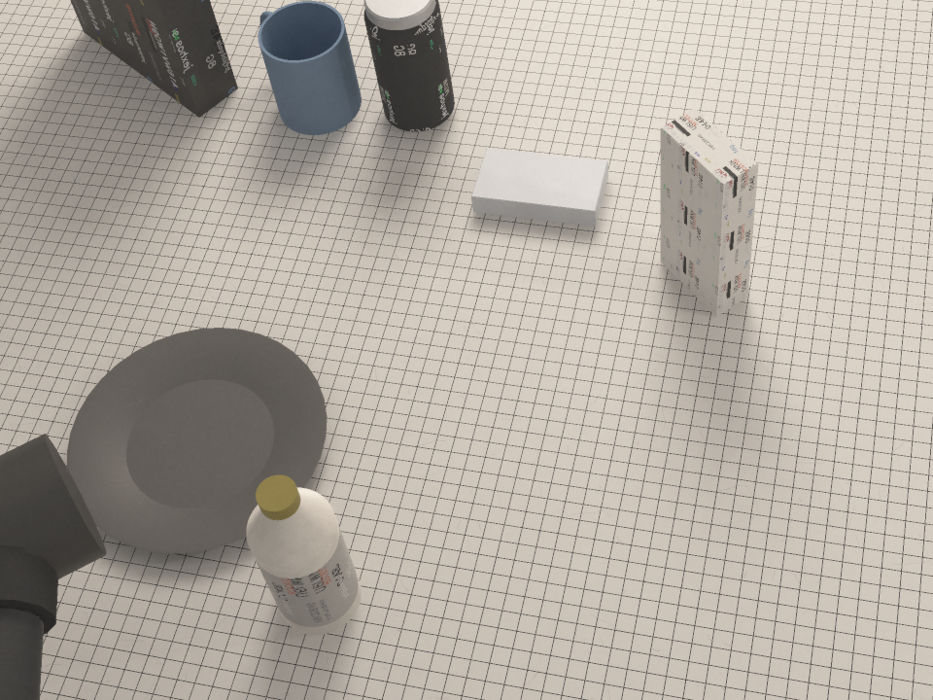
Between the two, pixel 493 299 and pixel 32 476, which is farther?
pixel 493 299

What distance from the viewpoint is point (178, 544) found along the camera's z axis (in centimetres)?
123.1

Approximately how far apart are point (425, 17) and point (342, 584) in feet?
1.761

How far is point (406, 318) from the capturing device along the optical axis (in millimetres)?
1357

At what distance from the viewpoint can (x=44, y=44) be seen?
5.314 ft

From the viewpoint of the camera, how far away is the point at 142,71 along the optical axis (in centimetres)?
156.5

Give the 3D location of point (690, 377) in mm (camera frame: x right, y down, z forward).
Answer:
(192, 24, 1289)

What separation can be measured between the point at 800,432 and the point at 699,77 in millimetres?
420

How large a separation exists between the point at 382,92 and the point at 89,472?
46.3 centimetres

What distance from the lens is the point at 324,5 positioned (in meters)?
1.460

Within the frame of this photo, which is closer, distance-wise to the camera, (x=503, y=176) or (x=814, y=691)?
(x=814, y=691)

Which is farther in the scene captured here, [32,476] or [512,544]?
[512,544]

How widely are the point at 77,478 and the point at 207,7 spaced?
0.482 meters

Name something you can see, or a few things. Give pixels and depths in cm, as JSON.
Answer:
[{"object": "plate", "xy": [194, 437], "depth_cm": 130.2}, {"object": "bottle", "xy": [302, 556], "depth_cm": 109.0}]

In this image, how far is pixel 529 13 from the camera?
156.8 cm

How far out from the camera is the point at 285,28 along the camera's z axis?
148.2 centimetres

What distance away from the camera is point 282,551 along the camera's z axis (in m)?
1.087

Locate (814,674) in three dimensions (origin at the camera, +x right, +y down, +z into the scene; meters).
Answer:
(0.262, 0.243, 1.126)
